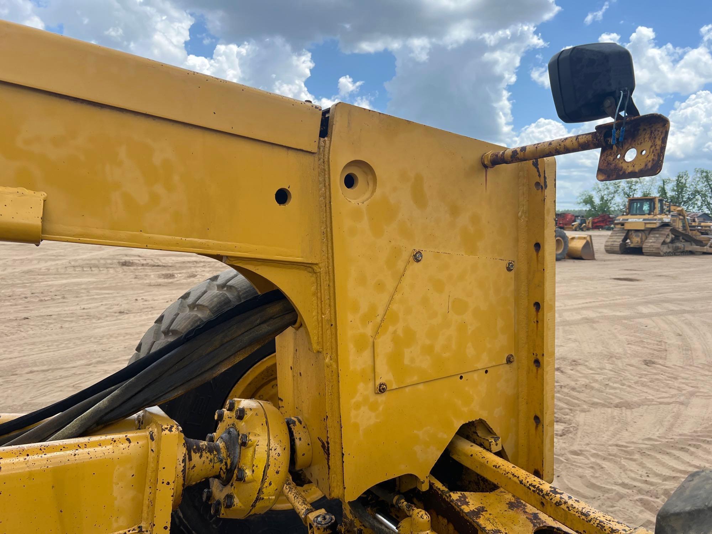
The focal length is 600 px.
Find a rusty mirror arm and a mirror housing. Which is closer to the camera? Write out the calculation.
Rusty mirror arm: pixel (611, 156), depth ≈ 136.4 cm
Mirror housing: pixel (591, 82), depth ≈ 123.7 cm
Depths: 123.7 < 136.4
Answer: mirror housing
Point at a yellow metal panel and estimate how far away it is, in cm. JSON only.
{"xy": [371, 274], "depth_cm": 139.9}
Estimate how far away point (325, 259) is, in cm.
136.2
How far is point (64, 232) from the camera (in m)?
1.09
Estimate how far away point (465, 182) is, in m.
1.56
